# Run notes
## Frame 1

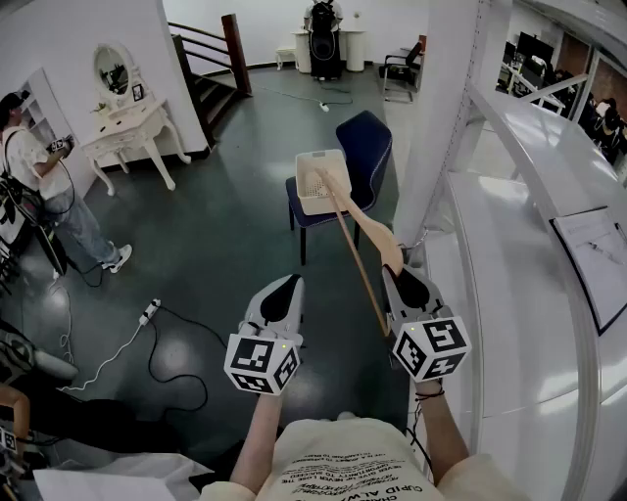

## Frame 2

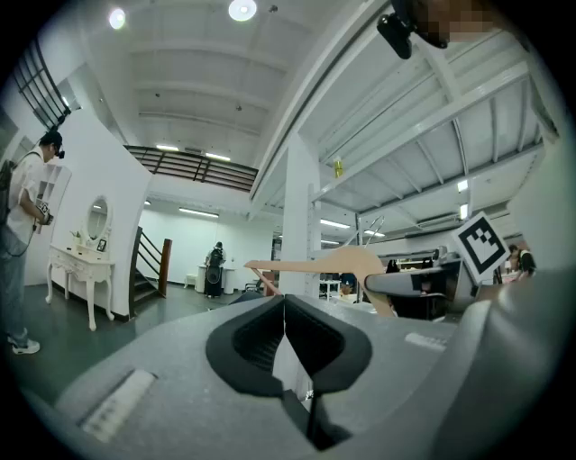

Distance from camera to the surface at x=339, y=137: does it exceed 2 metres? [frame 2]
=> nope
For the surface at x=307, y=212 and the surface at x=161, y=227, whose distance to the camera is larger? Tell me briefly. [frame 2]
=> the surface at x=161, y=227
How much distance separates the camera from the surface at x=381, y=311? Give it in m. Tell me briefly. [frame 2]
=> About 0.17 metres.
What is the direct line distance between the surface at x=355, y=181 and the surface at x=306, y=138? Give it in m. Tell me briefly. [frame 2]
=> Looks like 0.86 metres.
